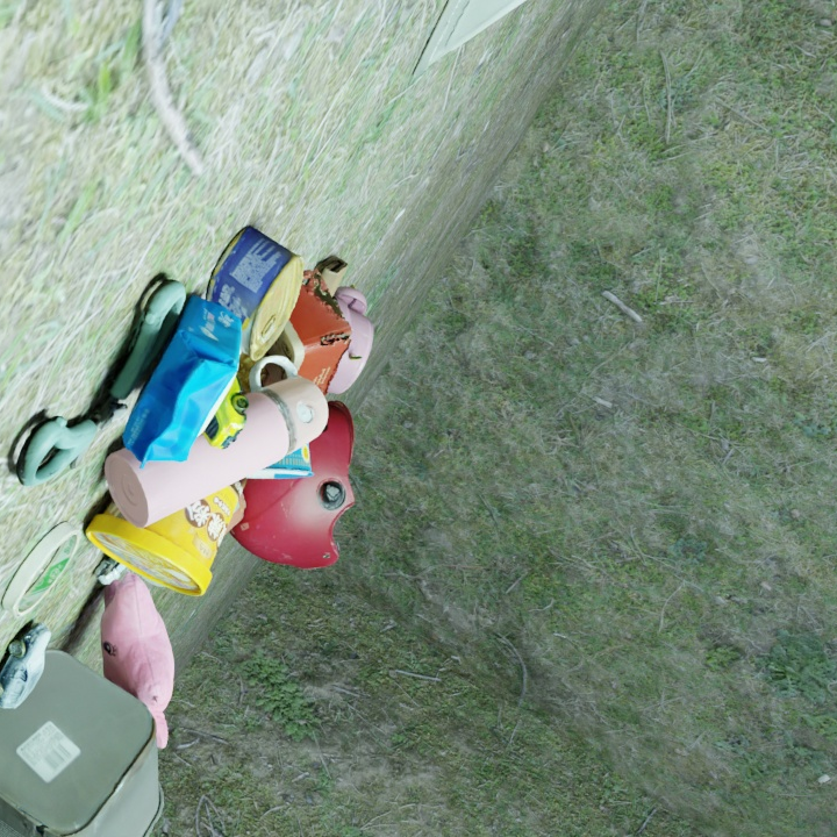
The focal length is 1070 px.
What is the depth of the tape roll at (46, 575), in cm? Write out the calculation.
Edges: (75, 523), (9, 613)
True size parallel to the image plane ≈ 9.1 cm
Size in the image = √((75 - 9)² + (613 - 523)²) = 112 px
Depth = focal length · true size / size in the image = 1070 · 9.1 / 112 = 86.9 cm
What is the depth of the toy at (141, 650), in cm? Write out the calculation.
Edges: (145, 582), (156, 744)
True size parallel to the image plane ≈ 17.4 cm
Size in the image = √((156 - 145)² + (744 - 582)²) = 162 px
Depth = focal length · true size / size in the image = 1070 · 17.4 / 162 = 114.9 cm
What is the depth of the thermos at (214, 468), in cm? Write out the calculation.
Edges: (111, 498), (327, 400)
True size parallel to the image plane ≈ 20.0 cm
Size in the image = √((327 - 111)² + (498 - 400)²) = 237 px
Depth = focal length · true size / size in the image = 1070 · 20.0 / 237 = 90.3 cm
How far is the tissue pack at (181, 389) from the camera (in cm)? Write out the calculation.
Edges: (223, 305), (143, 463)
True size parallel to the image plane ≈ 12.6 cm
Size in the image = √((223 - 143)² + (463 - 305)²) = 177 px
Depth = focal length · true size / size in the image = 1070 · 12.6 / 177 = 76.2 cm
